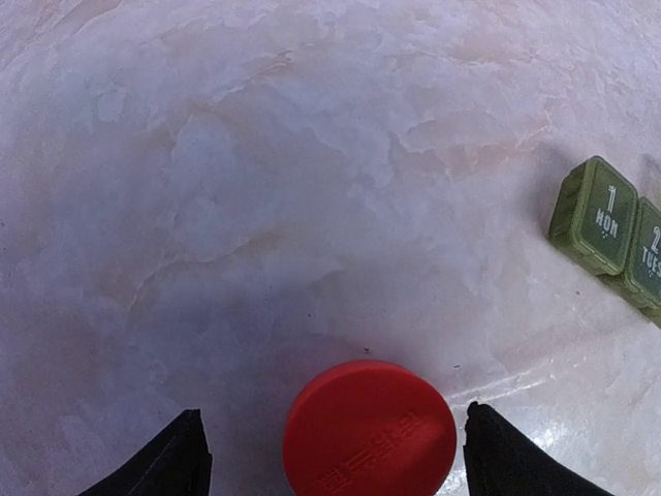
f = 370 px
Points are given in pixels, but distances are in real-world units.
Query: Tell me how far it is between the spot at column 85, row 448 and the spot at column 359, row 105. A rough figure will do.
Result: 0.17 meters
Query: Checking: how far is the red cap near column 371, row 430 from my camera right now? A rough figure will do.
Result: 0.09 meters
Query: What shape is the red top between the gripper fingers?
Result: Round, like a disc
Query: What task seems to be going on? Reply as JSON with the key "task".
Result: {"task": "gripping or moving the object with the round red top"}
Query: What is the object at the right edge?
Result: It is a green pill organizer with compartments labelled by day.
